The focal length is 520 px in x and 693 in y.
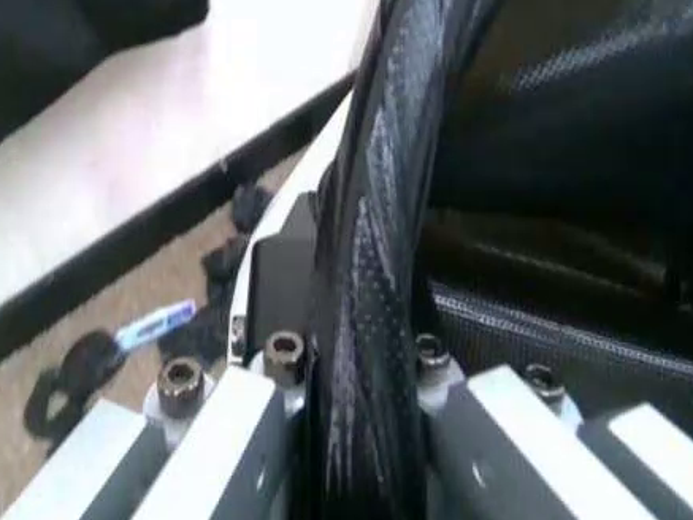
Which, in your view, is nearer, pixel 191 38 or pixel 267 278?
pixel 267 278

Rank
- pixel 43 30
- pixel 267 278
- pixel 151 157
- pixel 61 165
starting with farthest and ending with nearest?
pixel 151 157, pixel 61 165, pixel 43 30, pixel 267 278

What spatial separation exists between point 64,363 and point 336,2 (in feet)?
1.584

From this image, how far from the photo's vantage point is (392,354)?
0.087 meters

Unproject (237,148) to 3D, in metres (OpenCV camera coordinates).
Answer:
(-0.147, -0.112, 0.670)

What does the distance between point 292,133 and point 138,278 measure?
0.269m

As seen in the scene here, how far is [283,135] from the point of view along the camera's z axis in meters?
0.725

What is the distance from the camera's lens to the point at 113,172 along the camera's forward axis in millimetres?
540

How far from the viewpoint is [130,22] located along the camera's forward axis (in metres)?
0.439

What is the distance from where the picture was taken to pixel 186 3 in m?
0.469

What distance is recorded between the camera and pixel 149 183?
0.586m

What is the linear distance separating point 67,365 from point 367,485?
546 mm

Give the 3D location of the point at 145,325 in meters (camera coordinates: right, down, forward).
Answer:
(-0.233, 0.057, 0.571)

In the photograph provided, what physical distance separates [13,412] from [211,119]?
12.91 inches

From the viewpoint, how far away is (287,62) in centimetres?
66.9

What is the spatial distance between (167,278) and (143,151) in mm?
122

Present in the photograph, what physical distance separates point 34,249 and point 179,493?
542 millimetres

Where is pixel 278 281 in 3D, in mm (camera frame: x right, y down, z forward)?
(-15, 3, 111)

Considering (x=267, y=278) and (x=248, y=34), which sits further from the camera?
(x=248, y=34)

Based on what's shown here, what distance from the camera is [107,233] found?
0.572m

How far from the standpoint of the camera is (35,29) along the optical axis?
368 mm

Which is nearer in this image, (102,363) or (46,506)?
(46,506)

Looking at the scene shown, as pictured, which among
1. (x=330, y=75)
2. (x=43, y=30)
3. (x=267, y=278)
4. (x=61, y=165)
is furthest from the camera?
(x=330, y=75)
